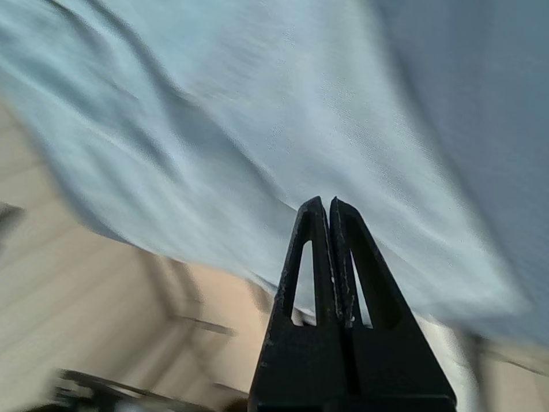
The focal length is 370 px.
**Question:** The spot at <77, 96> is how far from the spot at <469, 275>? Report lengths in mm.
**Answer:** 420 mm

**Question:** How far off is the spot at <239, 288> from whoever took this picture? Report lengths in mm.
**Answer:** 1479 mm

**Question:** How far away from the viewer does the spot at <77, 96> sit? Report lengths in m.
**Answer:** 0.416 m

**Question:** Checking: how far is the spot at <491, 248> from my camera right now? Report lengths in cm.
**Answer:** 22.2 cm

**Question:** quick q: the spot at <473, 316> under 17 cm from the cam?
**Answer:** No

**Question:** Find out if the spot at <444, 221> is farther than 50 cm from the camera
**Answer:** No

